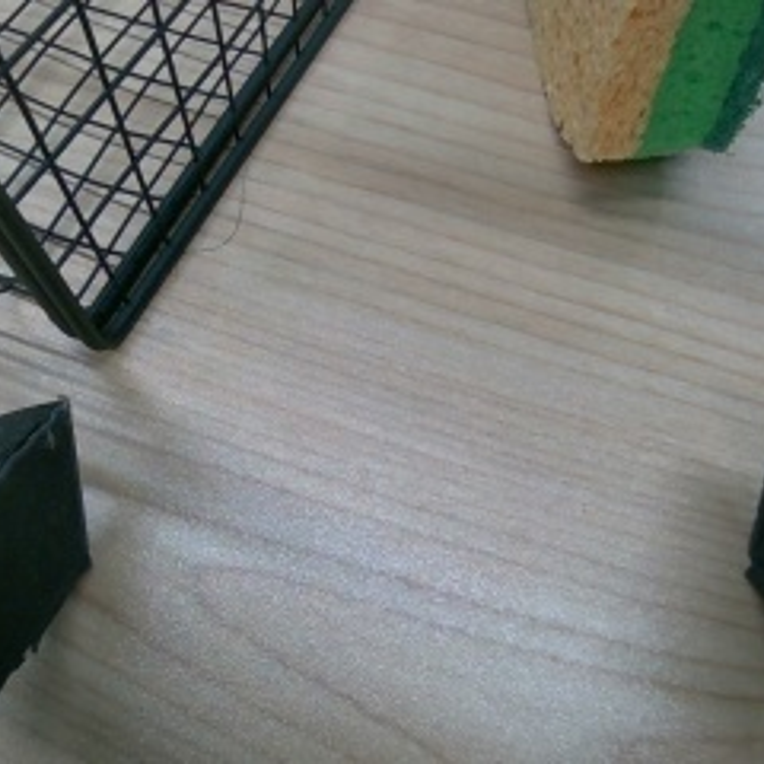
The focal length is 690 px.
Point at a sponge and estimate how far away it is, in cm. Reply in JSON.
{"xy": [654, 65], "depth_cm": 10.3}
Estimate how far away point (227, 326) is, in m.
0.112
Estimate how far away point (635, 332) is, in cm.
11.1
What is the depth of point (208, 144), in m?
0.122
